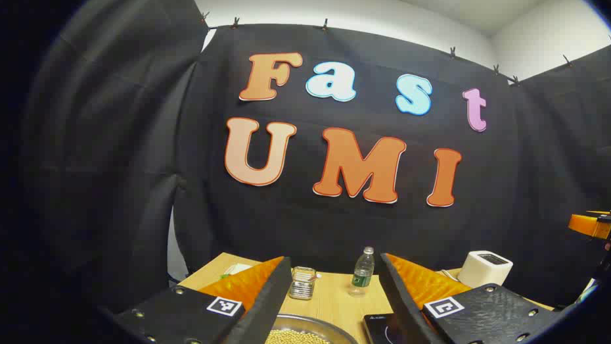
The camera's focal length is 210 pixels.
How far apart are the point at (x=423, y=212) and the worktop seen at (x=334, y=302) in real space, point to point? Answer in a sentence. The 3D distance between the point at (x=423, y=212) and the worktop seen at (x=334, y=302) comes to 0.593 m.
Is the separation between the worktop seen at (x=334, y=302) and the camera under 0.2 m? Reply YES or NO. NO
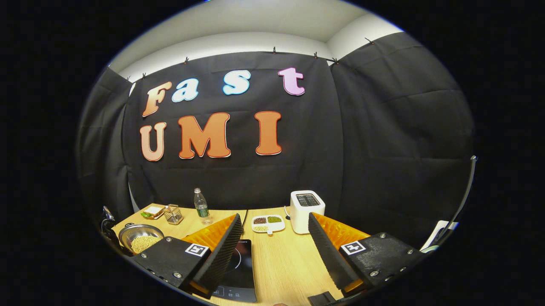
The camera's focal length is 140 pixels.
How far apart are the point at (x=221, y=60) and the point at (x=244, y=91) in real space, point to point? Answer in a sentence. The 3D distance between the point at (x=221, y=60) and the point at (x=244, y=91) comes to 0.433 m.
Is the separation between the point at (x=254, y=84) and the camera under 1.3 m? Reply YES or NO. YES
